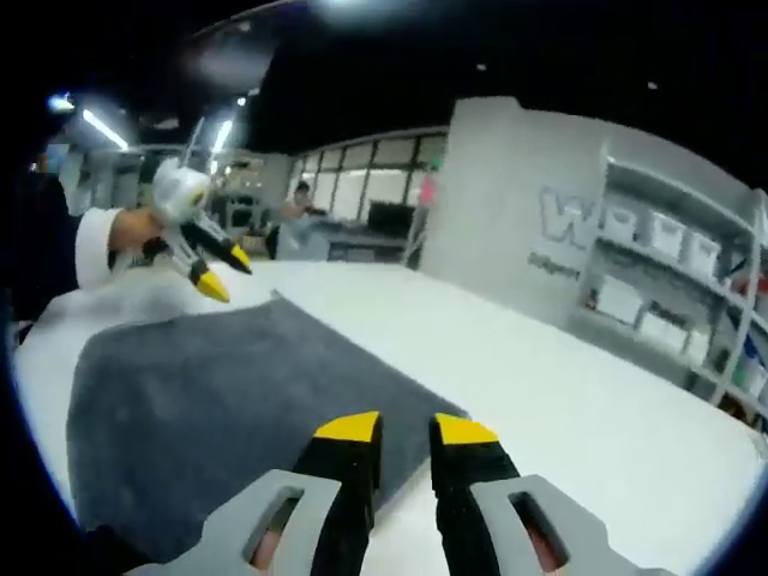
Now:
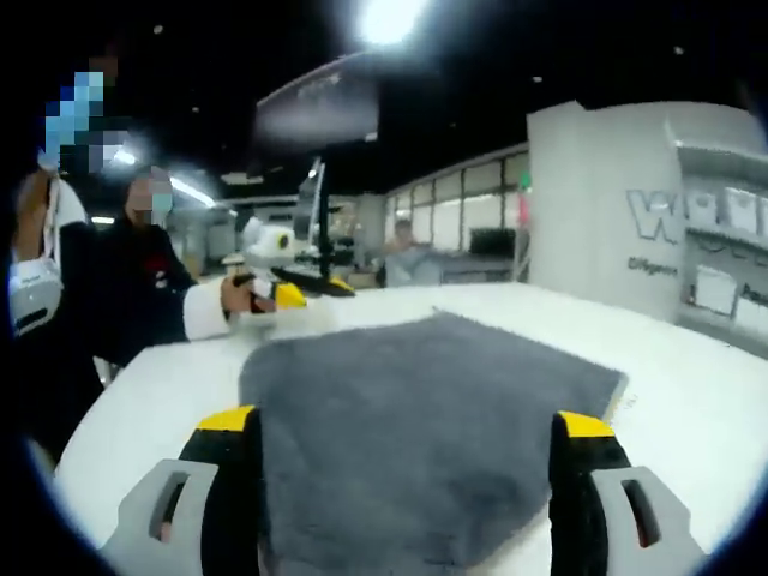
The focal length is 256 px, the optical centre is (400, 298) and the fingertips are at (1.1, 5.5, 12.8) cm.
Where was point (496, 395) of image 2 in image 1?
[275, 414]
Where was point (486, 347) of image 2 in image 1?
[302, 349]
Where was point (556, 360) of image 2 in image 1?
[371, 376]
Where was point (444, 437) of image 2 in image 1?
[205, 460]
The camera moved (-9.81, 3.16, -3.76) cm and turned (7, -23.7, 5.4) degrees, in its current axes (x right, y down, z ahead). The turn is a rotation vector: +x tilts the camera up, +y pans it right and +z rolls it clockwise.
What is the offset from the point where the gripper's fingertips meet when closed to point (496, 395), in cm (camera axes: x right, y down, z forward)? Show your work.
Match in image 1: (275, 414)
Lens distortion: too large to triangulate
Depth by eye ≈ 21.3 cm
Right of the camera ≈ 8.9 cm
Down from the camera ≈ 8.9 cm
Offset = (right, down, depth) − fingertips = (8.9, 8.9, 21.3) − (1.1, 5.5, 12.8) = (7.8, 3.4, 8.5) cm
Between the fingers? no
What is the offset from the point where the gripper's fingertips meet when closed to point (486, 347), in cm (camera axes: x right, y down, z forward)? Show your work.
Match in image 1: (302, 349)
Lens distortion: too large to triangulate
Depth by eye ≈ 33.1 cm
Right of the camera ≈ 11.8 cm
Down from the camera ≈ 6.6 cm
Offset = (right, down, depth) − fingertips = (11.8, 6.6, 33.1) − (1.1, 5.5, 12.8) = (10.7, 1.1, 20.3) cm
Between the fingers? no
